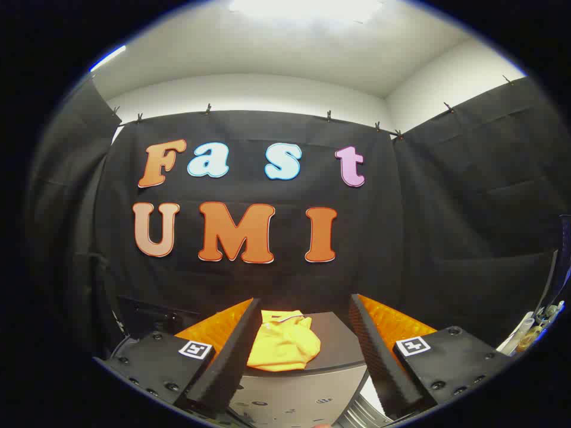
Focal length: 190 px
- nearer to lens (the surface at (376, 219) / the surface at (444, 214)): surface at (444, 214)
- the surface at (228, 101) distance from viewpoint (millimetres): 1457
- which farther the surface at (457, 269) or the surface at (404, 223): surface at (404, 223)
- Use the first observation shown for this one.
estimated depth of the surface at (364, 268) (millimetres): 989
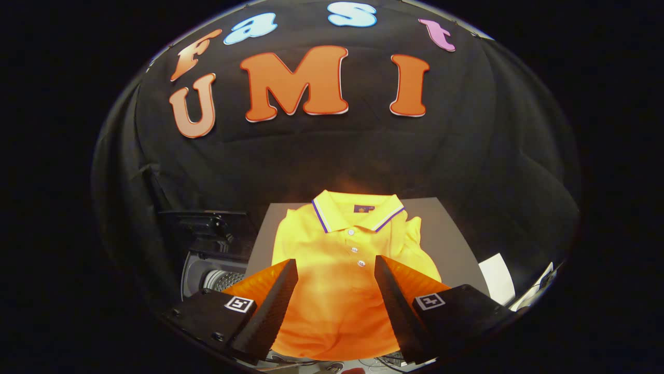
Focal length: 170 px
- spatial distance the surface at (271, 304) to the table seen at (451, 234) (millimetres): 342
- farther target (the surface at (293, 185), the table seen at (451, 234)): surface at (293, 185)
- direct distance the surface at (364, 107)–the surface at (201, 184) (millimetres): 918
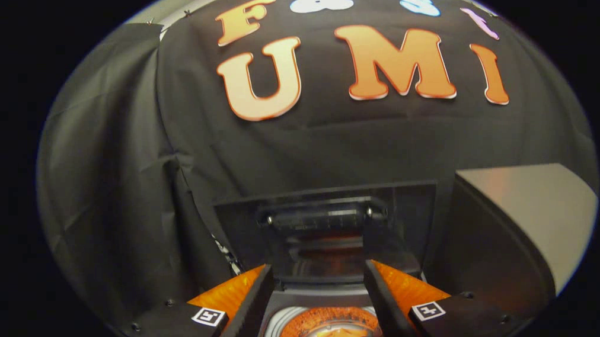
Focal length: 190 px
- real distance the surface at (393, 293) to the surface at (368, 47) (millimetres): 676
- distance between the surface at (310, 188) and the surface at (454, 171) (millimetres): 537
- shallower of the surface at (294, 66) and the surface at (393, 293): surface at (393, 293)
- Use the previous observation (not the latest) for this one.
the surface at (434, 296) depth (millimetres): 61
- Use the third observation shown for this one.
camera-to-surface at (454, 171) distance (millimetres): 511
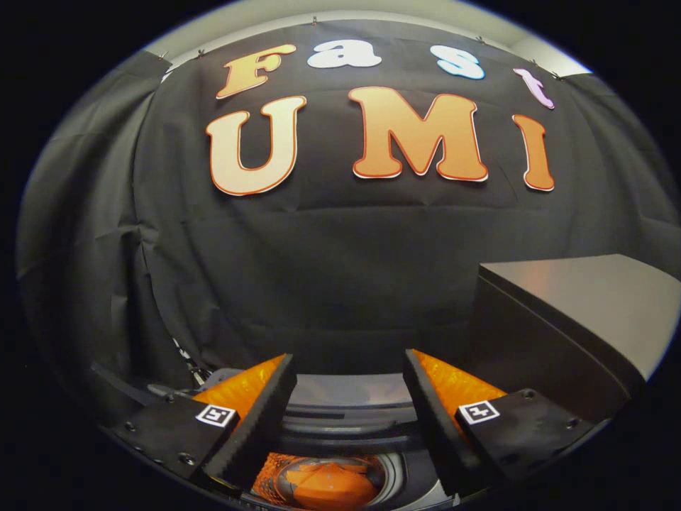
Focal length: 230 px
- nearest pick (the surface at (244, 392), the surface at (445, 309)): surface at (244, 392)
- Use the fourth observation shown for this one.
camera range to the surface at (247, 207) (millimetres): 419
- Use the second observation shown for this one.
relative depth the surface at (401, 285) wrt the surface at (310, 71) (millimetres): -339
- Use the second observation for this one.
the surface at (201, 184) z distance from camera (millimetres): 697
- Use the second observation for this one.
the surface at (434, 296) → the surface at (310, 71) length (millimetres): 670
